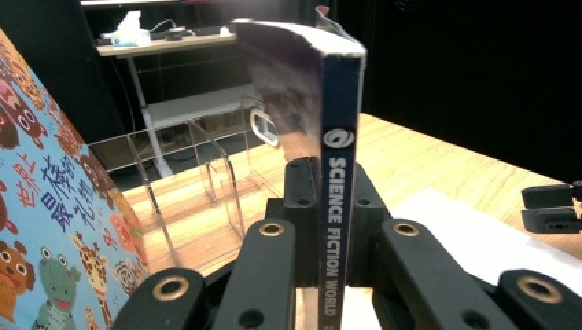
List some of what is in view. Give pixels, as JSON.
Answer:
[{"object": "magazine", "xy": [336, 171]}]

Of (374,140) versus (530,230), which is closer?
(530,230)

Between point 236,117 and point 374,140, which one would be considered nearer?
point 236,117

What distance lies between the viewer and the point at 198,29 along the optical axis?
1586 mm

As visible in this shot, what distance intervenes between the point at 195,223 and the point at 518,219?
0.428 m

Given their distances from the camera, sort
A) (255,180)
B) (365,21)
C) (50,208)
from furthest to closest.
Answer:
(365,21), (255,180), (50,208)

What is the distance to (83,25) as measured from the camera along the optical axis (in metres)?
1.232

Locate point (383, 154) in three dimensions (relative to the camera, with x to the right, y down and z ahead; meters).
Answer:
(0.170, -0.021, 0.553)

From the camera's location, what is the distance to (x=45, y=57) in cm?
130.7

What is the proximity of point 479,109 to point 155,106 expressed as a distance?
168.6cm

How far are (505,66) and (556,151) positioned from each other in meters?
0.366

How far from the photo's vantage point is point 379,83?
5.229ft

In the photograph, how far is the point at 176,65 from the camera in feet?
5.987

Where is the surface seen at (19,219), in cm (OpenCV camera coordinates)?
(-14.5, 2.8, 15.8)

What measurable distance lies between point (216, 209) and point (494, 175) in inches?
17.35

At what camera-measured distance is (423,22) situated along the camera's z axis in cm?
137.5

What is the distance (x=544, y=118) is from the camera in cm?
108.5

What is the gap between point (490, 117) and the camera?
4.081 ft
